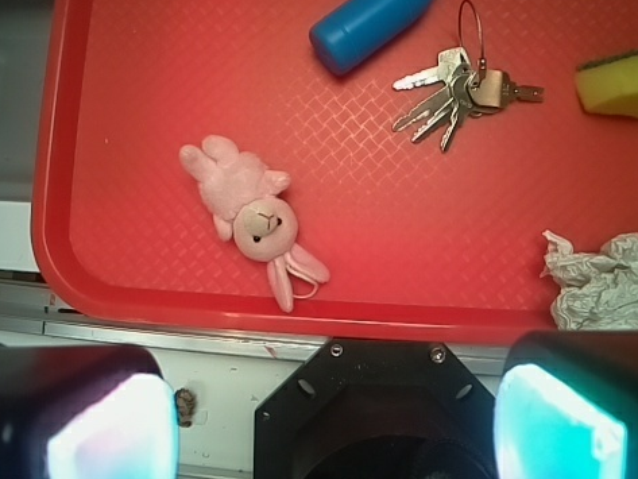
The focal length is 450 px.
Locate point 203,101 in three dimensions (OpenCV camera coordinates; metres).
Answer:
(-0.077, -0.091, 0.289)

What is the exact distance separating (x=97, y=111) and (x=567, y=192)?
31.6 cm

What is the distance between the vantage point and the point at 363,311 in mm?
279

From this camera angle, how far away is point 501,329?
267mm

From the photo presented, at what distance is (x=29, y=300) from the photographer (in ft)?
1.004

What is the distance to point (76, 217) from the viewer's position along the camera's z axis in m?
0.294

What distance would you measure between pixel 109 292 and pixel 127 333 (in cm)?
3.1

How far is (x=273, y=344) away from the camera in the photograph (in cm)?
29.1

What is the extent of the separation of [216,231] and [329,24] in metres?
0.147

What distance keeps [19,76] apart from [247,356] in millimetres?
264

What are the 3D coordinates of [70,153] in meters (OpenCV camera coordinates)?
(-0.168, -0.058, 0.292)

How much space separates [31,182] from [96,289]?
97 mm

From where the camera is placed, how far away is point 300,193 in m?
0.286

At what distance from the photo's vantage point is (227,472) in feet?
0.969

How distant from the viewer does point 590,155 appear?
0.282 metres

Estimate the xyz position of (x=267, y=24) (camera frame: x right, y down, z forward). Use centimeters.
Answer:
(-3.4, -14.3, 28.7)

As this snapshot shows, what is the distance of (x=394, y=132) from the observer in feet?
0.934

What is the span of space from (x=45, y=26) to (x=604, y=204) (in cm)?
41.3
